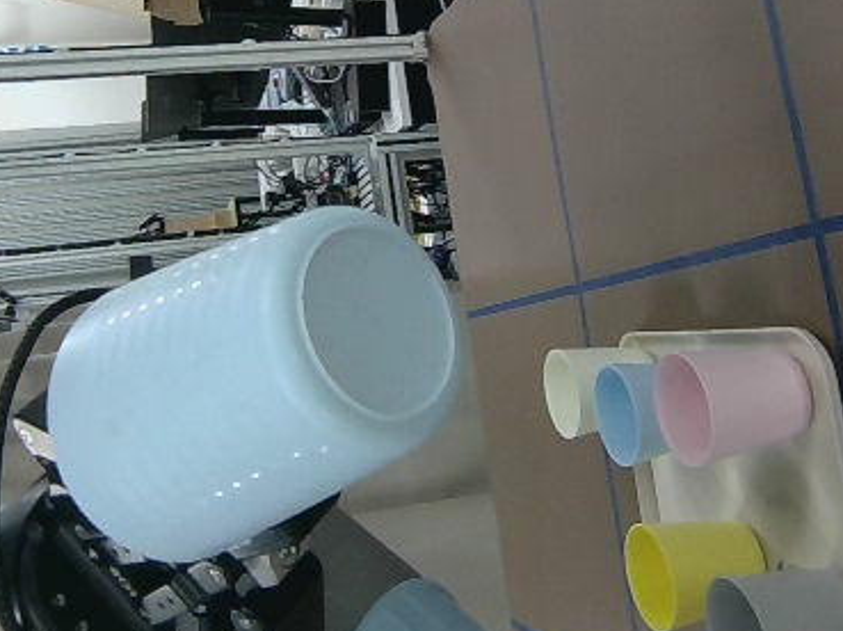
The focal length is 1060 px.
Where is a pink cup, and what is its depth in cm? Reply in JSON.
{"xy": [725, 401], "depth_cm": 67.4}
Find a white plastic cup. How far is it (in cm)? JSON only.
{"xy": [263, 371], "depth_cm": 23.9}
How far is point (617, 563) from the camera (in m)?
1.03
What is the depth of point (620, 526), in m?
1.02
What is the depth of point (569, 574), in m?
1.15
